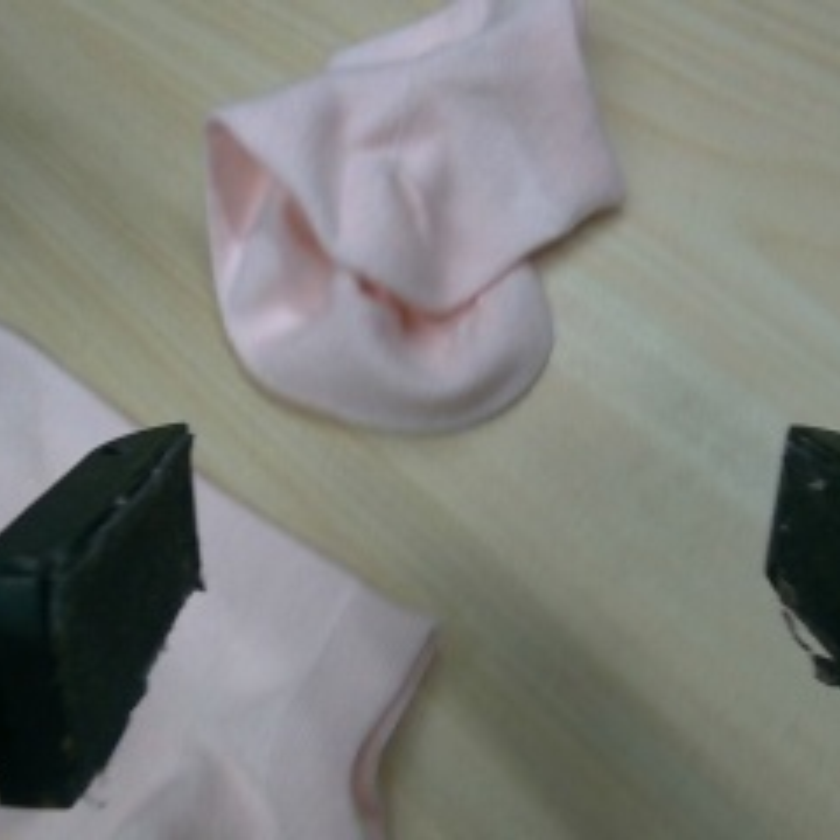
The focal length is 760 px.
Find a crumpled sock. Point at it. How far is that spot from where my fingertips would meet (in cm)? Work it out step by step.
Where the fingertips would meet: pixel (475, 464), depth ≈ 11.2 cm
Crumpled sock: pixel (411, 225), depth ≈ 15.4 cm
Ahead = object depth - fingertip depth = 15.4 - 11.2 = 4.2 cm
Right of the fingertips ≈ -1.0 cm
Down from the fingertips ≈ -4.6 cm
Straight-line distance = sqrt(ahead^2 + right^2 + down^2) = sqrt(4.2^2 + (-1.0)^2 + (-4.6)^2) = 6.3 cm
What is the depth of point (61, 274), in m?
0.188
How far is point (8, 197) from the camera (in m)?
0.199
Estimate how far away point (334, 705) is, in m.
0.142
